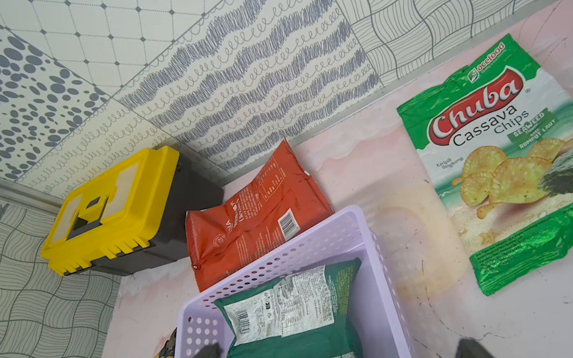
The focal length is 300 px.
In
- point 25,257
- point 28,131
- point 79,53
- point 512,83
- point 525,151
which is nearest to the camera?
point 525,151

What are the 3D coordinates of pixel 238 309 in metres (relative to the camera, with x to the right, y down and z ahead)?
(-0.071, 0.191, 0.483)

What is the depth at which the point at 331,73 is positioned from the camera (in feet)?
1.789

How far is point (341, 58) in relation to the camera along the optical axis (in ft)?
1.710

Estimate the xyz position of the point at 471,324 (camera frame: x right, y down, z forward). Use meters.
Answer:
(0.207, 0.152, 0.302)

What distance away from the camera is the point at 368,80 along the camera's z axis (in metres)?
0.557

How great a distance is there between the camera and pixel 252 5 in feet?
1.513

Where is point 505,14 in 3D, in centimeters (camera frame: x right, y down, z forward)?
(36.1, -25.4, 44.9)

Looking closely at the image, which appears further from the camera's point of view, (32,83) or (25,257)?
(25,257)

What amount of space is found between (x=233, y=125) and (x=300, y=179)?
0.630 ft

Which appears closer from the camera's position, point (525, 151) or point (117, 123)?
point (525, 151)

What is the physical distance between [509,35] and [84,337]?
1.037 m

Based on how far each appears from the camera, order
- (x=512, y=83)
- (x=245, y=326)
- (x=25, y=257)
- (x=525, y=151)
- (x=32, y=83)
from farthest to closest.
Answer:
(x=25, y=257), (x=32, y=83), (x=245, y=326), (x=512, y=83), (x=525, y=151)

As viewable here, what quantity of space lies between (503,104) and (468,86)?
0.065 metres

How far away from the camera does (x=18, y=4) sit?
1.571 ft

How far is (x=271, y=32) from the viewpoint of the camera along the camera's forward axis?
49.1 cm

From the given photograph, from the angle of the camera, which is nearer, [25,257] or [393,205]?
[393,205]

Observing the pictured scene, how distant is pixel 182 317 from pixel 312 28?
1.540ft

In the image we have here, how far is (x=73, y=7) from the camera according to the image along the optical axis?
1.572ft

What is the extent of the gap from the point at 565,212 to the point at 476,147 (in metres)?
0.136

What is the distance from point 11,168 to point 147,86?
15.94 inches

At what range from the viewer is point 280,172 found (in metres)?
0.582

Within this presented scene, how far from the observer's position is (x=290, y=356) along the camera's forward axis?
408mm
